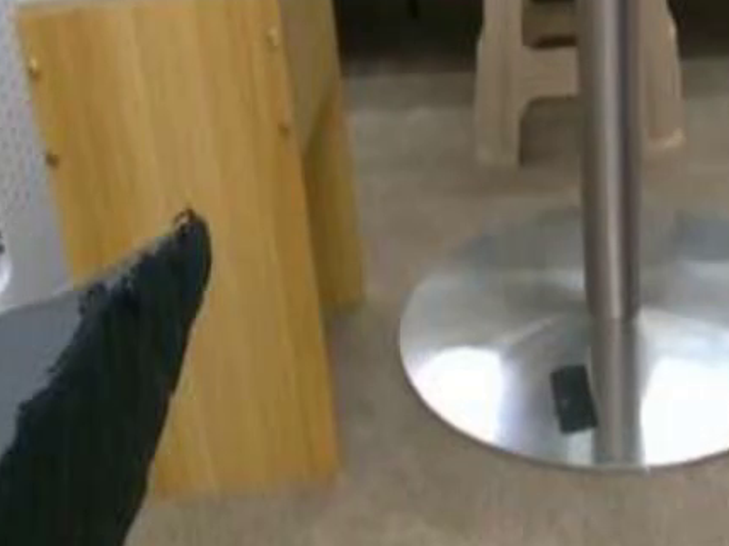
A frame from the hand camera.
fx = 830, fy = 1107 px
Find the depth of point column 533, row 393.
920 mm.
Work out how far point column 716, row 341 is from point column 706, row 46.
1169 mm.
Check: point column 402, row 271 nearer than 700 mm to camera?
No.
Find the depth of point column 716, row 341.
927 mm.
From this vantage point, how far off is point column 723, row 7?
2174 mm.
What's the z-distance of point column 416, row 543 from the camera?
792 mm.
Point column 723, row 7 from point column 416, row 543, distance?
1833 mm.
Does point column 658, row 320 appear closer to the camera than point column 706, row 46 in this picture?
Yes.
